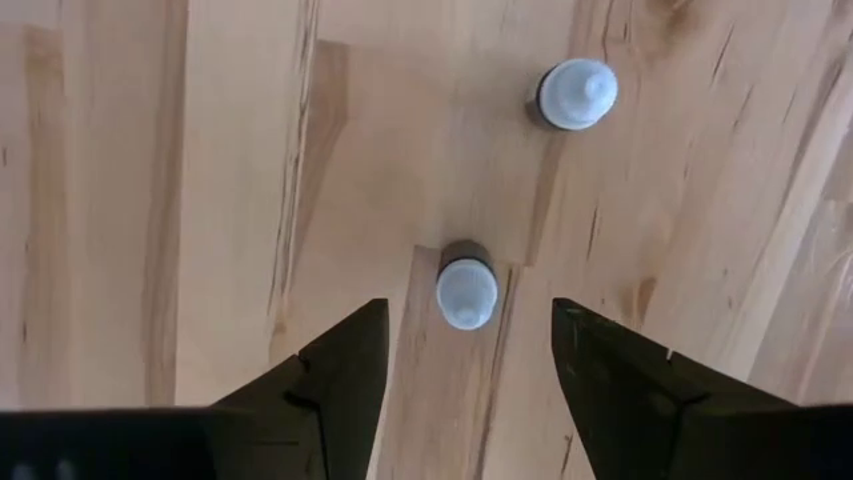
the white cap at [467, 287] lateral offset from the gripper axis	1 millimetre to the left
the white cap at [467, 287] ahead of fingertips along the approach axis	18 millimetres
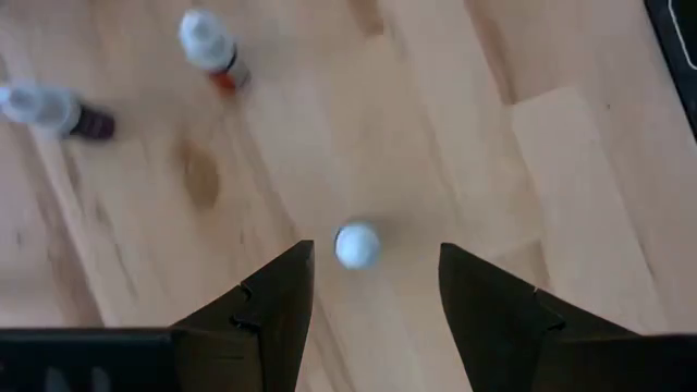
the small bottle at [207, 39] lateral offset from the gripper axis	64 millimetres to the left
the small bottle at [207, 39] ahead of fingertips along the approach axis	46 millimetres
